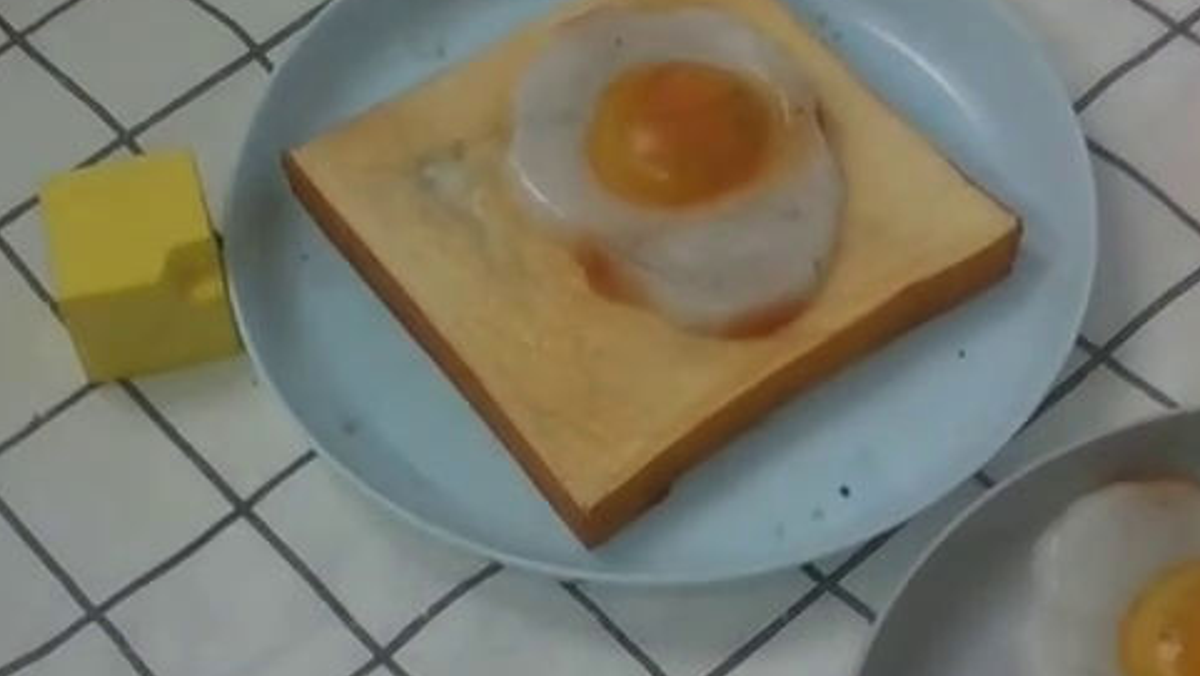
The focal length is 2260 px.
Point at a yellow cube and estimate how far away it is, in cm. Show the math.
Pixel: (130, 233)
Edges: (113, 161), (156, 371)
Apparent size = sqrt((156 - 113)^2 + (371 - 161)^2) = 214 px
True size: about 4.7 cm
Distance from the camera = focal length * true size / apparent size = 2260 * 4.7 / 214 = 49.6 cm
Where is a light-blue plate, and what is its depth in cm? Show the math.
Pixel: (861, 450)
Edges: (225, 230), (1096, 230)
Apparent size = 1096 - 225 = 871 px
True size: about 18.8 cm
Distance from the camera = focal length * true size / apparent size = 2260 * 18.8 / 871 = 48.8 cm
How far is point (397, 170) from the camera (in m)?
0.508
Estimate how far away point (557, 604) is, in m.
0.469
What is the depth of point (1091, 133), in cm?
50.9
